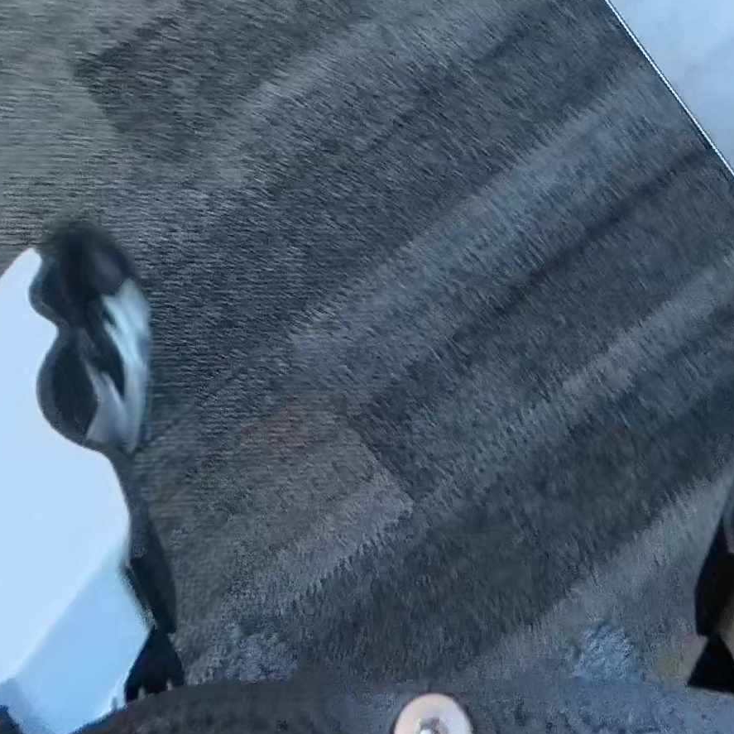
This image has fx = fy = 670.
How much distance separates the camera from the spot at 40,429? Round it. 0.09 meters.
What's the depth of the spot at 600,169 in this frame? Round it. 0.76 meters.
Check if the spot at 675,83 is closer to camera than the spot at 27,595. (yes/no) No.
